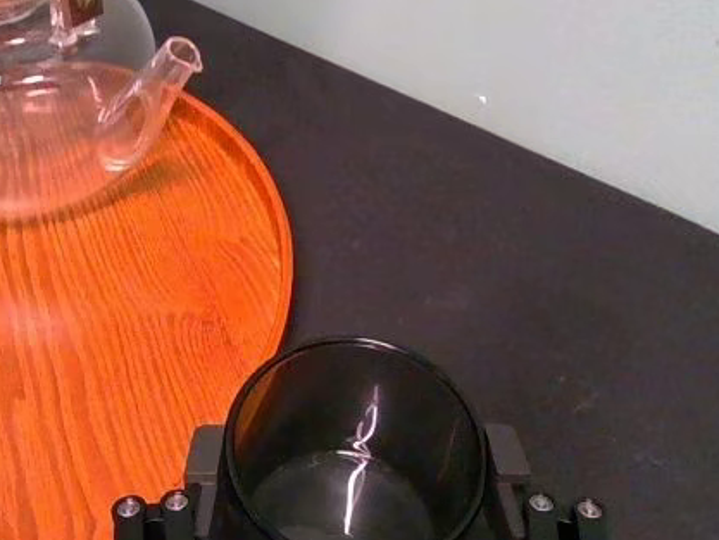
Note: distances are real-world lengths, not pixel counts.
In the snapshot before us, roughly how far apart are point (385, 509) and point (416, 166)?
0.687ft

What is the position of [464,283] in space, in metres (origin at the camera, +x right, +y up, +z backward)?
(0.046, -0.006, -0.302)

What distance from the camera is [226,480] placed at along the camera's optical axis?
0.540 feet

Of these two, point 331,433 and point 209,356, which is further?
point 209,356

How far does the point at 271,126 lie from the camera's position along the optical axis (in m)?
0.378

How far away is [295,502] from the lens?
7.82 inches

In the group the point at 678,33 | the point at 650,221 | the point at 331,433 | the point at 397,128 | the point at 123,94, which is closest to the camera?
the point at 331,433

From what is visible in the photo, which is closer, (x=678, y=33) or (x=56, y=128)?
(x=56, y=128)

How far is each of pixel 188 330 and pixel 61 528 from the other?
0.084 meters

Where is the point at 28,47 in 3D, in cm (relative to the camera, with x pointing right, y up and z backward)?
(-12.8, 8.6, -25.3)

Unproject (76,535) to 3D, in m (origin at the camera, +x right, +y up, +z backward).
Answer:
(-0.083, -0.078, -0.198)

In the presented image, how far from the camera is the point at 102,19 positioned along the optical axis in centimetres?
26.9

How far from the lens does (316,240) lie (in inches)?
12.27

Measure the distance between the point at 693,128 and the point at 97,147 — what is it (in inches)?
11.23

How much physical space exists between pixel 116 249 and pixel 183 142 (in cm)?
8.5

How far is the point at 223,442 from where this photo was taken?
16.9 cm

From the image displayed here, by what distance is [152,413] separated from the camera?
231mm

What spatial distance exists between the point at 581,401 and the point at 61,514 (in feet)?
0.610

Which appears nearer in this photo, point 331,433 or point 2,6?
point 331,433

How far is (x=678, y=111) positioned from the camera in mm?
343

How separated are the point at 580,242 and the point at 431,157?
91 millimetres

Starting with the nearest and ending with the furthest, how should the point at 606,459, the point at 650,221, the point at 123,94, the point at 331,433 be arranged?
the point at 331,433, the point at 606,459, the point at 123,94, the point at 650,221

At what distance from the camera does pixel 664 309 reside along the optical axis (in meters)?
0.306
